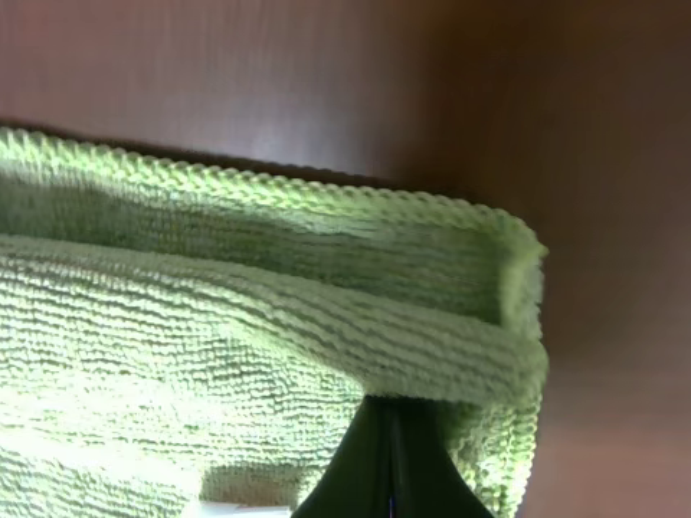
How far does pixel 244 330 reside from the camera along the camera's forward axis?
0.089 meters

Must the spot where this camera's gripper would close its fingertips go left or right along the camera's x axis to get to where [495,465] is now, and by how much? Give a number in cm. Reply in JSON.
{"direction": "right", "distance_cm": 2.4}

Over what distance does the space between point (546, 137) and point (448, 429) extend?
0.188 feet

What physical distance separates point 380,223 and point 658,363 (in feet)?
0.191

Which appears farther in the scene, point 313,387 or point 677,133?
point 313,387

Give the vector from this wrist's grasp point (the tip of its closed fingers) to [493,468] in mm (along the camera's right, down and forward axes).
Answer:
(23, 10, 1)

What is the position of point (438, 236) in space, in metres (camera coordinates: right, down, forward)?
(0.016, -0.004, 0.081)

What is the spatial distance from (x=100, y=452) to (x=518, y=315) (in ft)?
0.327

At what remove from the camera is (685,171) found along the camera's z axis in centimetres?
6.6

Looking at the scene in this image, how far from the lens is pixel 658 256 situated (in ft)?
0.240

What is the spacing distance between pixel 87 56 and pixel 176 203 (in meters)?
0.026

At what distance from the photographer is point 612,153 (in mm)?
67

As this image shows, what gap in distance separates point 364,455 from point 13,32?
8.4 centimetres

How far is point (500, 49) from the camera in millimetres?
64

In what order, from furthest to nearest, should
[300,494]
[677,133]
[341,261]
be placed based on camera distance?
[300,494] > [341,261] > [677,133]

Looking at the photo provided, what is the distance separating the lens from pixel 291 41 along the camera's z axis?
0.227 ft

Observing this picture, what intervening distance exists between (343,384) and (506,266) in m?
0.039

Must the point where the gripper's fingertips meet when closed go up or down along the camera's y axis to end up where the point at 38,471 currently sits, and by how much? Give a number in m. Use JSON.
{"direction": "down", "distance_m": 0.018}

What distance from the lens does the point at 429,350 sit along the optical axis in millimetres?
81

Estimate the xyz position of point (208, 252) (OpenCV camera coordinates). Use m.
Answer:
(-0.026, -0.001, 0.091)

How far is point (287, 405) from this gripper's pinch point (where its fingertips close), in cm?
2.0

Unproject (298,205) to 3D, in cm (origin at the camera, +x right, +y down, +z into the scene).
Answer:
(-0.8, -0.9, 8.2)

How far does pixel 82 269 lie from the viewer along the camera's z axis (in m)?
0.091

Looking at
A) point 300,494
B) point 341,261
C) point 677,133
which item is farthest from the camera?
point 300,494

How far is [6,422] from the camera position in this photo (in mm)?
112

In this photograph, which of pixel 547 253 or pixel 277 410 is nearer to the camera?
pixel 547 253
